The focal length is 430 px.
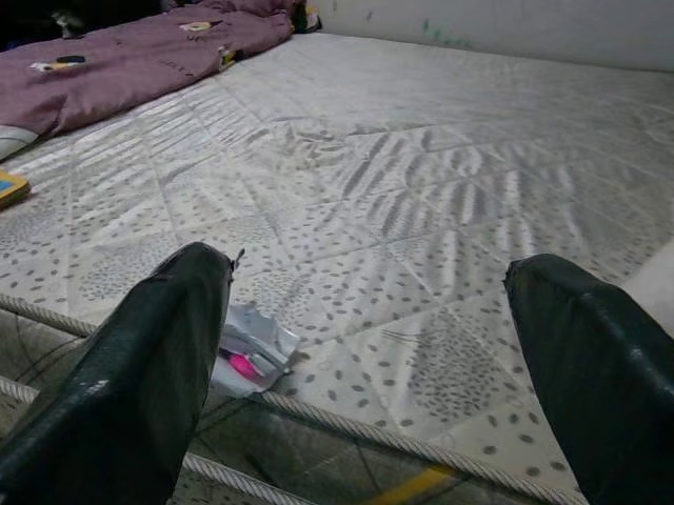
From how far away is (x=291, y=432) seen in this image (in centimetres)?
28.9

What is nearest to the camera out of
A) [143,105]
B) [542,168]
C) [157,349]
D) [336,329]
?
[157,349]

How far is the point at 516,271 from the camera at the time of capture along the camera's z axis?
10.1 cm

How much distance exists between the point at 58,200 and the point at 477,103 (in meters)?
0.76

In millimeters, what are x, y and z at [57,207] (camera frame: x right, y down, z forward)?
(-320, -48, 489)

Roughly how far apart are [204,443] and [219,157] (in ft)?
1.36

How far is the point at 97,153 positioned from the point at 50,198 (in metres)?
0.13

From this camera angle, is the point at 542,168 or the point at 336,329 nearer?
the point at 336,329

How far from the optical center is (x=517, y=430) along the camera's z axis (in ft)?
0.93

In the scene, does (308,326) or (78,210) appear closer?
(308,326)

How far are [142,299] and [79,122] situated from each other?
751 mm

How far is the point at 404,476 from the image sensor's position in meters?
0.27

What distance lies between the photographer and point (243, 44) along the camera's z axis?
1.12 metres

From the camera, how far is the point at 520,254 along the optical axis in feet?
1.48

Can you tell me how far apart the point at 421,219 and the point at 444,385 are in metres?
0.23

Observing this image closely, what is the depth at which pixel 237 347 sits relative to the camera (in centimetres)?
29.0

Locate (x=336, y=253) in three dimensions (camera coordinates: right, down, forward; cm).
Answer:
(0.0, 0.4, 43.8)

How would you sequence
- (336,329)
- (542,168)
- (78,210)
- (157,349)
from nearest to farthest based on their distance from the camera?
(157,349), (336,329), (78,210), (542,168)

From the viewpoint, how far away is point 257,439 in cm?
29.5

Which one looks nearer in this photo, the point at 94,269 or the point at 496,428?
the point at 496,428

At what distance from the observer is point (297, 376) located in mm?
313

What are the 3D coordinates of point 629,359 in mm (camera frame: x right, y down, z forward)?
(43, 16, 63)

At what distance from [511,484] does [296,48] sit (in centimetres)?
121.9
